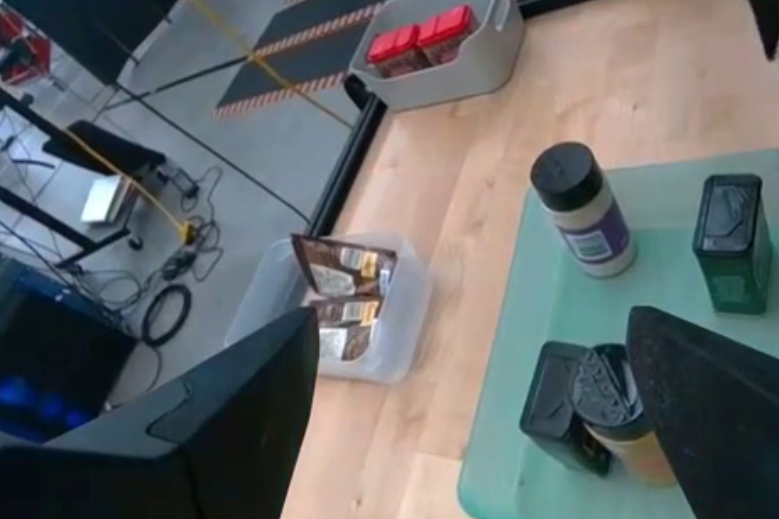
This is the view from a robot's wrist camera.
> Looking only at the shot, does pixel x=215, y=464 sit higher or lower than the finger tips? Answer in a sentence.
Pixel x=215, y=464 is lower in the shot.
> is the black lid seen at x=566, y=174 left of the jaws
No.
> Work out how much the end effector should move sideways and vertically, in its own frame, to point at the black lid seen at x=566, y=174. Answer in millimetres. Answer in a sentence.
The alignment correction needed for the black lid seen at x=566, y=174 in the end effector's frame is 86mm to the right and 26mm down.
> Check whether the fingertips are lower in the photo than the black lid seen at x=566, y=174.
Yes.
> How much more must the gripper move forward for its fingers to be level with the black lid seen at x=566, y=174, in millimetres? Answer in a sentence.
In the pointing direction, the distance still to close between the jaws and the black lid seen at x=566, y=174 is 256mm.
